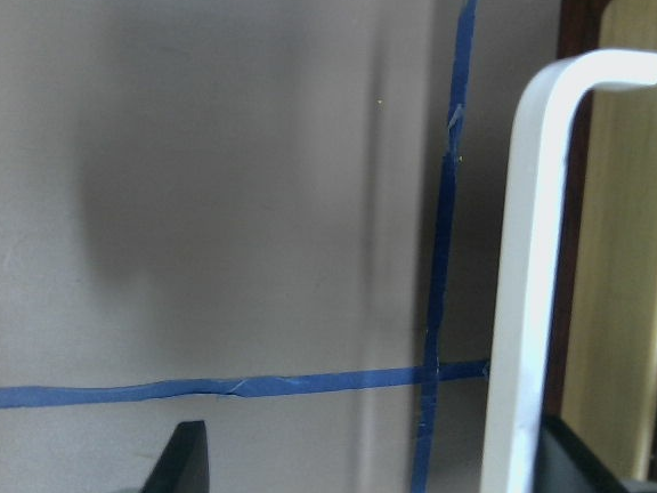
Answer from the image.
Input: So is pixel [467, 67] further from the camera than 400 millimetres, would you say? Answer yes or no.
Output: no
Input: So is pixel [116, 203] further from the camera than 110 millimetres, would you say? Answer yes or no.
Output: yes
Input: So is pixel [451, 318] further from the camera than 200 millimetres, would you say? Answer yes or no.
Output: yes
